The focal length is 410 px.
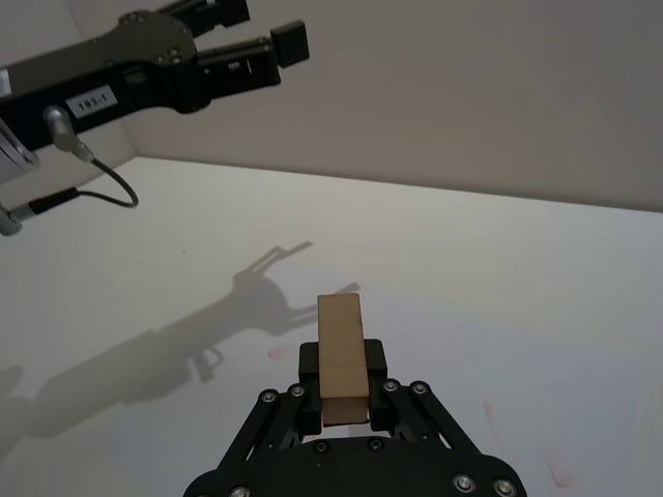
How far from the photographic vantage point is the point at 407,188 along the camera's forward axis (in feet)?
1.577

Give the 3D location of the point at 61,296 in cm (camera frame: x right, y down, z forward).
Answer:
(-28.5, 5.1, 42.8)

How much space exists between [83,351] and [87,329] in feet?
0.097

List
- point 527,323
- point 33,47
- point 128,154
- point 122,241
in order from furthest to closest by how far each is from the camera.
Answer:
point 128,154
point 33,47
point 122,241
point 527,323

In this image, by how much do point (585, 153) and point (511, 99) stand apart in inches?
3.38

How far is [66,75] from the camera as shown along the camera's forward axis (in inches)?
7.46

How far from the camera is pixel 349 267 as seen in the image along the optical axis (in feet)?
1.293

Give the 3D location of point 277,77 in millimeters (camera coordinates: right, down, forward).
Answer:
(-27, -86, 203)

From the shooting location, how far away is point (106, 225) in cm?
54.1

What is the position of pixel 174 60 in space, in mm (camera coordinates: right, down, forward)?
(-73, -89, 190)

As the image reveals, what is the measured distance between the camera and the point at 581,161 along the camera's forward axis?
0.385 m

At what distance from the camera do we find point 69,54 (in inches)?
7.96

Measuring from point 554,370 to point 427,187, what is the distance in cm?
25.7

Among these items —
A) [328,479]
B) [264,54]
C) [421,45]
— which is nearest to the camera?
[328,479]

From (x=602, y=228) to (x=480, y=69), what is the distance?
0.184 metres

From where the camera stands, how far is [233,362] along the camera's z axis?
1.051 ft

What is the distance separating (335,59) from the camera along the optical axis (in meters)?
0.446

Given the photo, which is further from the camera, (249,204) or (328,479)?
(249,204)

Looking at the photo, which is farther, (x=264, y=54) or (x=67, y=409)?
(x=67, y=409)

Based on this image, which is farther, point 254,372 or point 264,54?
point 254,372

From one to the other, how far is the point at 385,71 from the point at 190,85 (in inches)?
11.12

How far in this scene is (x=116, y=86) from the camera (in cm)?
19.6

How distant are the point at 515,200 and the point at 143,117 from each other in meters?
0.583
